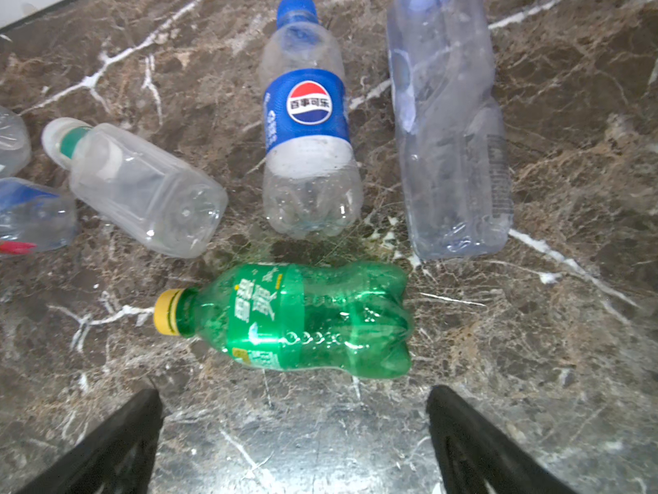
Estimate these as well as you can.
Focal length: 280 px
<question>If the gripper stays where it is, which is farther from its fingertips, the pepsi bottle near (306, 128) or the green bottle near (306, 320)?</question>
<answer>The pepsi bottle.</answer>
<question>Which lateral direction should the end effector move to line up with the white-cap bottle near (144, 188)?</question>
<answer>Left.</answer>
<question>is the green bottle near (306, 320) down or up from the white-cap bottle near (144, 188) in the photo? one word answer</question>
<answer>Down.</answer>
